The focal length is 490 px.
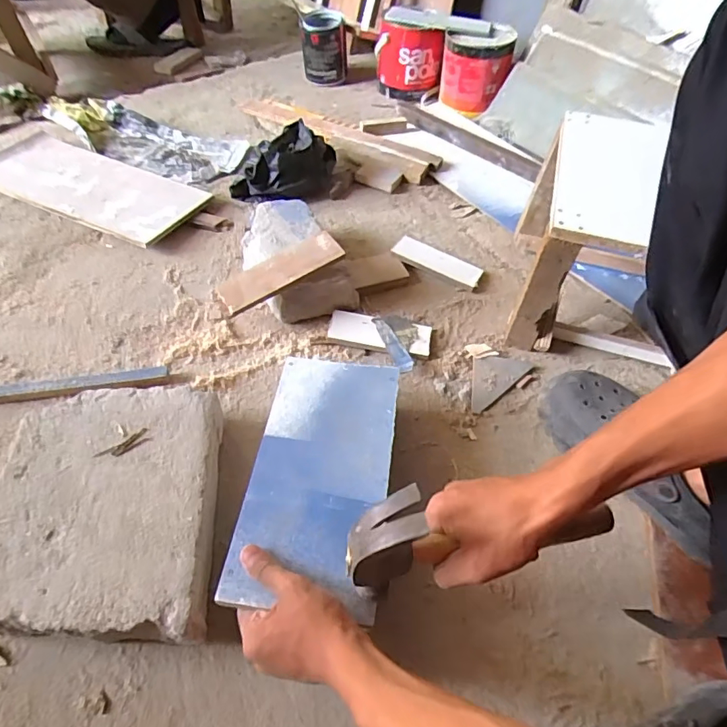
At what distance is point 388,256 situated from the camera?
802 millimetres

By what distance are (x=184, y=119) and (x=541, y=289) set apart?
844mm

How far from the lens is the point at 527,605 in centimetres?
50.1

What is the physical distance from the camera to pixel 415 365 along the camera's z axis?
67.9 cm

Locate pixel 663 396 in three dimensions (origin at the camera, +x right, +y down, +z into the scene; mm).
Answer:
(197, 22, 322)

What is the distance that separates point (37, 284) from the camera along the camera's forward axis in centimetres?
73.3

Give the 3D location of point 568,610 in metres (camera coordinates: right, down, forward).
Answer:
(0.207, 0.250, 0.498)

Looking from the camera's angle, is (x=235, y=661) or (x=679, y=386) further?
(x=235, y=661)

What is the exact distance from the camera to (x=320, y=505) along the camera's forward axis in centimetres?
47.2

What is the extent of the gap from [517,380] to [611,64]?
736 millimetres

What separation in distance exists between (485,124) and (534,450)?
0.804 metres

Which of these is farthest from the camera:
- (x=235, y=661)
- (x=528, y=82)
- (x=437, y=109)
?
(x=437, y=109)

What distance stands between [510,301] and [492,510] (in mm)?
484

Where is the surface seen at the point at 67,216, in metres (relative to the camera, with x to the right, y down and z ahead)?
(-0.482, -0.239, 0.800)

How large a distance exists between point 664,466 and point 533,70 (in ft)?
3.303

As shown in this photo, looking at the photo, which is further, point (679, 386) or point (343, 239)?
point (343, 239)

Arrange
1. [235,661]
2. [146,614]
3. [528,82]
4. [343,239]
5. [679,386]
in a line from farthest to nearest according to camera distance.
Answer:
[528,82]
[343,239]
[235,661]
[146,614]
[679,386]

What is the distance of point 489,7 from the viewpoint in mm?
1579

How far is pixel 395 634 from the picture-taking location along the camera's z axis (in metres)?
0.473

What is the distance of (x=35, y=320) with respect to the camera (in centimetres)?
68.5

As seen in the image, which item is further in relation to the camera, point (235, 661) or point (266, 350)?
point (266, 350)

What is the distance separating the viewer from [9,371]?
62.9 centimetres

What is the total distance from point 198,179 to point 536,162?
0.652 meters
